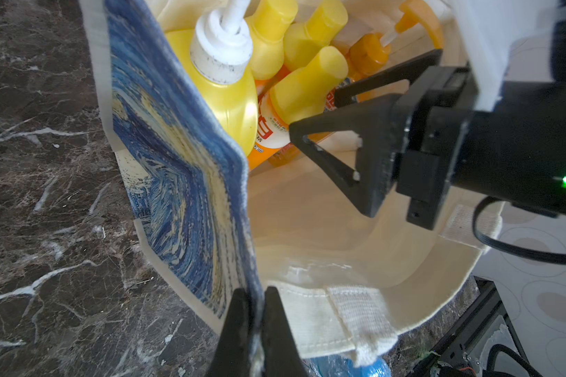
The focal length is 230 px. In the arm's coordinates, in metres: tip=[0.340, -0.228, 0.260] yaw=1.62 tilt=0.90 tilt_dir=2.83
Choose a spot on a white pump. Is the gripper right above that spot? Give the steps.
White pump: pixel (221, 47)
Where the gripper would land: (178, 273)
Gap right in the picture ≈ -0.020 m, after correcting for the viewing angle (in raw pixels, the point is right of the landing spot)
Gap up in the picture ≈ 0.113 m
Picture right, in the arm's axes = (cos(yaw), sin(yaw)) = (cos(1.62), sin(1.62)) = (-0.049, 0.999)
Picture up, in the arm's axes = (-sin(yaw), cos(yaw)) = (-0.999, -0.049)
Move = gap right · picture right + gap up · picture up = -0.020 · (-0.049, 0.999) + 0.113 · (-0.999, -0.049) = (-0.112, -0.026) m
Target = tip + move = (0.340, -0.228) + (-0.112, -0.026) = (0.228, -0.254) m
Distance to move = √((-0.112)² + (-0.026)²) = 0.115 m
Lined up (within 0.02 m)? 0.115 ≥ 0.02, so no
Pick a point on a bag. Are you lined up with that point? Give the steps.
Bag: pixel (205, 213)
Where the gripper would land: (178, 273)
Gap right in the picture ≈ -0.016 m, after correcting for the viewing angle (in raw pixels, the point is right of the landing spot)
Gap up in the picture ≈ 0.036 m
Picture right, in the arm's axes = (cos(yaw), sin(yaw)) = (cos(1.62), sin(1.62)) = (-0.049, 0.999)
Picture up, in the arm's axes = (-sin(yaw), cos(yaw)) = (-0.999, -0.049)
Move = gap right · picture right + gap up · picture up = -0.016 · (-0.049, 0.999) + 0.036 · (-0.999, -0.049) = (-0.035, -0.018) m
Target = tip + move = (0.340, -0.228) + (-0.035, -0.018) = (0.305, -0.246) m
Distance to move = √((-0.035)² + (-0.018)²) = 0.039 m
Lined up (within 0.02 m)? 0.039 ≥ 0.02, so no
